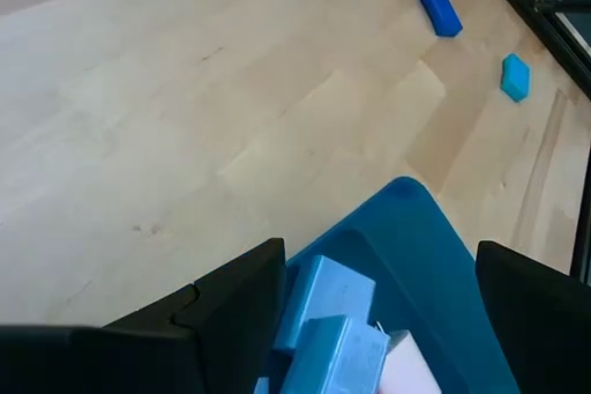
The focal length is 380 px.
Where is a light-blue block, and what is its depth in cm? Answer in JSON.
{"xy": [343, 346], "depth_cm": 15.9}
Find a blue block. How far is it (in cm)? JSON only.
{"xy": [515, 77], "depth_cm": 48.5}
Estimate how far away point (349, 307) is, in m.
0.219
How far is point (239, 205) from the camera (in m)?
0.240
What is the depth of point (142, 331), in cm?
5.7
